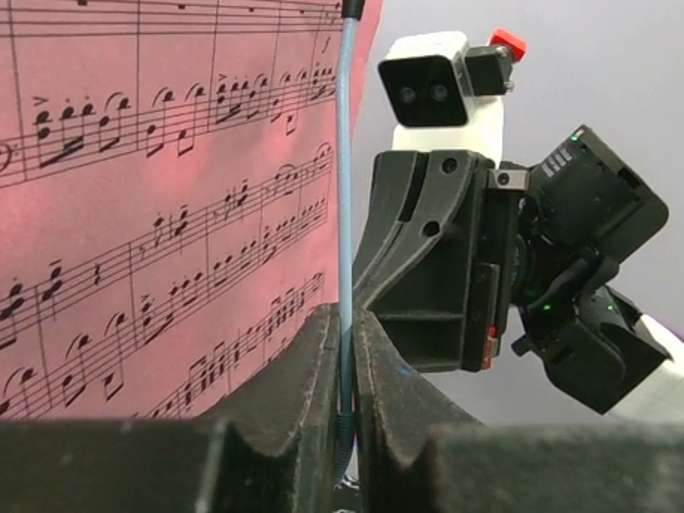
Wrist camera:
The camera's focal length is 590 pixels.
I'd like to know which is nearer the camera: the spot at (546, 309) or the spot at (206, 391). spot at (206, 391)
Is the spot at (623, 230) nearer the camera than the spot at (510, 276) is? no
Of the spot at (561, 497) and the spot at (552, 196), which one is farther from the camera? spot at (552, 196)
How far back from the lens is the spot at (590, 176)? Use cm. 30.8
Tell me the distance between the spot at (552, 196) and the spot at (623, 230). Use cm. 4.6
